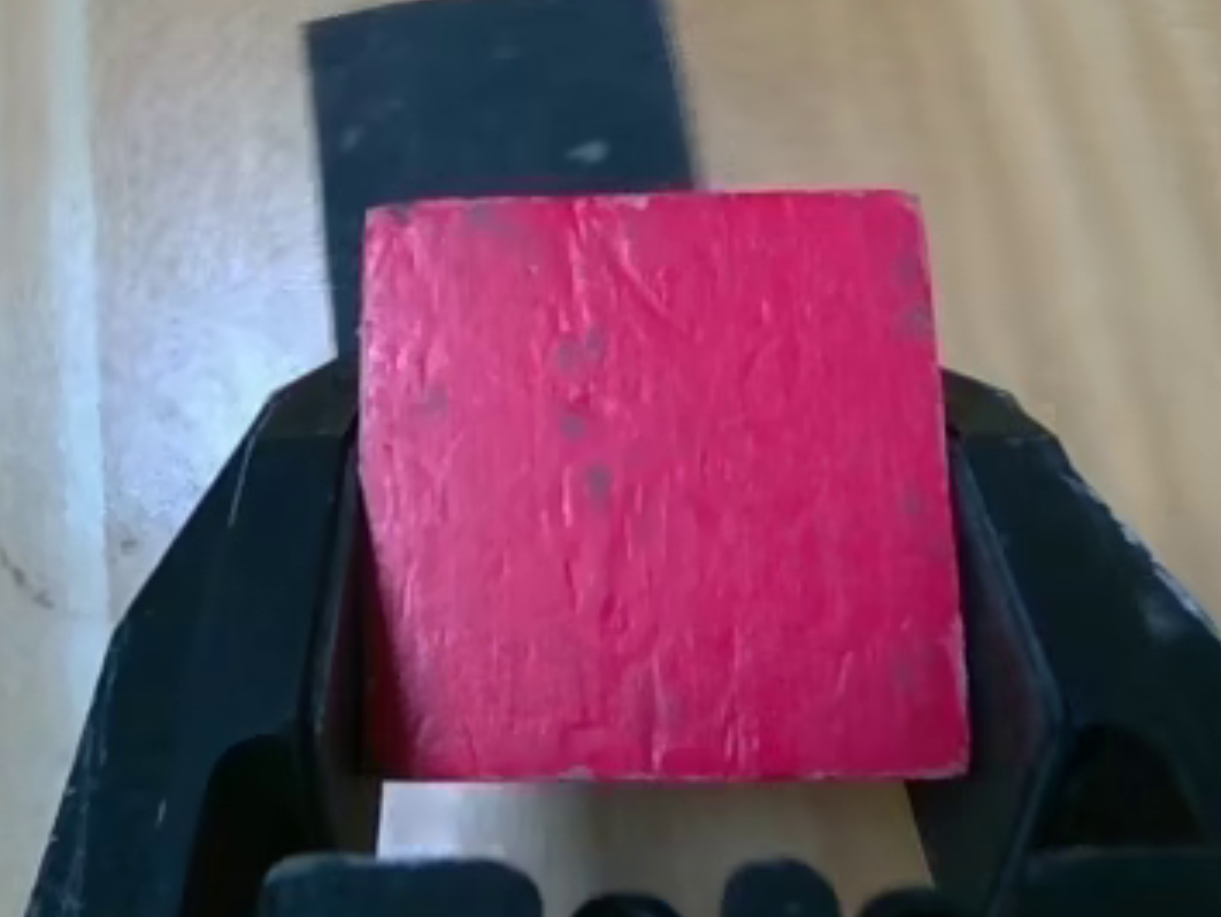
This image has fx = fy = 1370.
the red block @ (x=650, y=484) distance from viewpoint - 3.9 inches
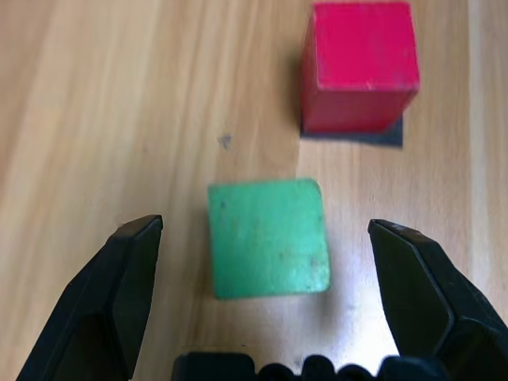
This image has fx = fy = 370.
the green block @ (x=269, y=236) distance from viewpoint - 4.7 inches
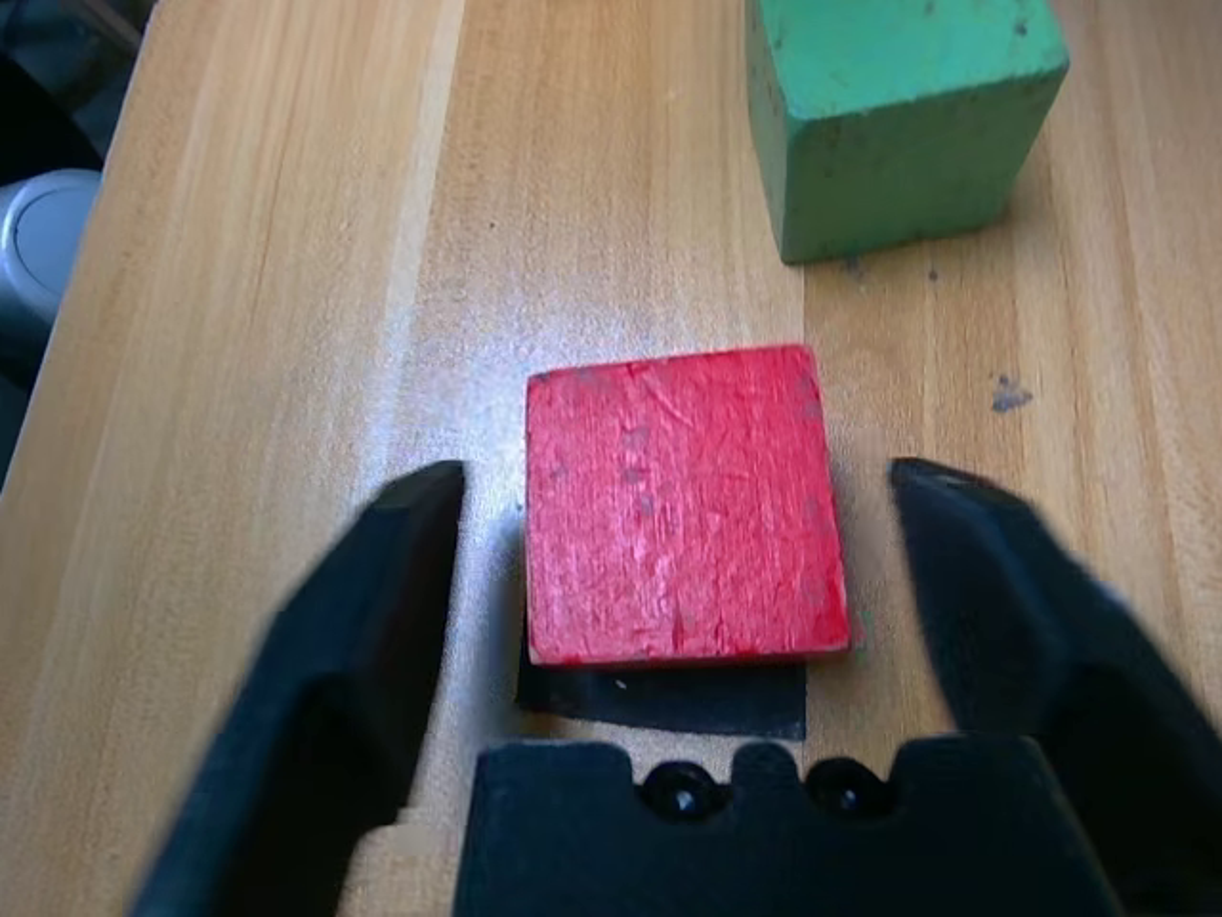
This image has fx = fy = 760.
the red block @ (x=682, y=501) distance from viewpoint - 3.9 inches
